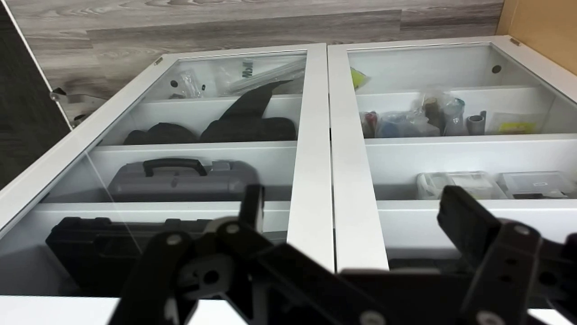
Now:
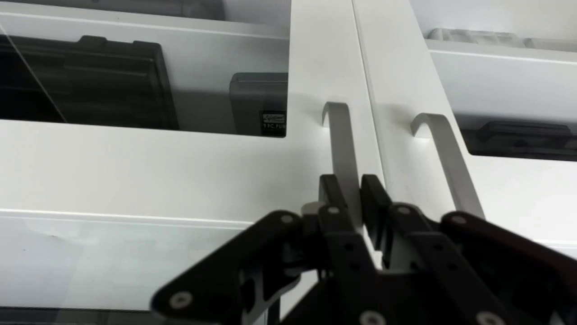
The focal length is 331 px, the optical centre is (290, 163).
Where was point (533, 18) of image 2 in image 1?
[497, 159]
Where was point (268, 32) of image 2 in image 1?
[282, 207]
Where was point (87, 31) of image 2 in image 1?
[169, 216]
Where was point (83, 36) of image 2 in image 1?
[167, 219]
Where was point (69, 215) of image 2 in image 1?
out of view
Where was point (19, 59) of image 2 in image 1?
[130, 238]
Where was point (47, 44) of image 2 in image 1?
[146, 227]
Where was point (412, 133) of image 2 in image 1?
hidden
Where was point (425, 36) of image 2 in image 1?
[413, 179]
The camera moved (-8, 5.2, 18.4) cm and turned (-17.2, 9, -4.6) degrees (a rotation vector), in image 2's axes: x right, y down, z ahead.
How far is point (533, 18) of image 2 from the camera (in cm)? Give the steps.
Same point in image 1: (497, 159)
Lens distortion: small
Corrected for the turn = (497, 159) rotated by (17.2, -9, 4.6) degrees = (441, 75)
Parallax in x = 441 - 533 = -92 px
Pixels from centre = 441 - 290 = 151 px
Depth = (focal length * move right - pixels from centre * move ahead) / parallax = (331 * (-8) - 151 * 18.4) / (-92) = (-2648 - 2778.4) / (-92) = -5426.4 / (-92) = 59.0 cm
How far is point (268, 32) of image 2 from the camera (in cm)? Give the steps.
Same point in image 1: (282, 207)
Lens distortion: small
Corrected for the turn = (282, 207) rotated by (17.2, -9, 4.6) degrees = (229, 104)
Parallax in y = 104 - 32 = 72 px
Pixels from centre = 104 - 163 = -59 px
Depth = (focal length * move down - pixels from centre * move ahead) / parallax = (331 * 5.2 - (-59) * 18.4) / 72 = (1721.2 - (-1085.6)) / 72 = 2806.8 / 72 = 39.0 cm
